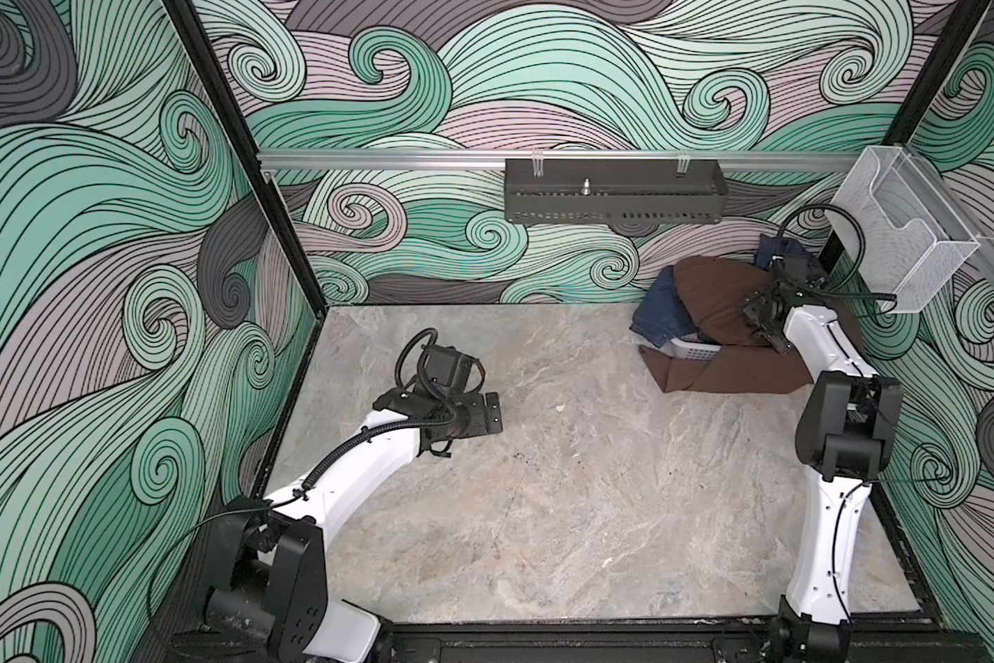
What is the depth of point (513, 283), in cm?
124.7
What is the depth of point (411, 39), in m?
0.834
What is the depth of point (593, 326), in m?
1.214
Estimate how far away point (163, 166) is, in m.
0.769
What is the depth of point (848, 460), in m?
0.631
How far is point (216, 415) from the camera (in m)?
0.893
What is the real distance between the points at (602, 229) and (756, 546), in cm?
71.3
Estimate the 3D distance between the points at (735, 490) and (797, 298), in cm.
37.3
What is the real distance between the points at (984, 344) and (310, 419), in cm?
118.9
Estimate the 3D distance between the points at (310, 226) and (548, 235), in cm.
52.5
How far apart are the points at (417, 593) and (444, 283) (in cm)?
70.9
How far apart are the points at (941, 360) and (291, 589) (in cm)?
101.6
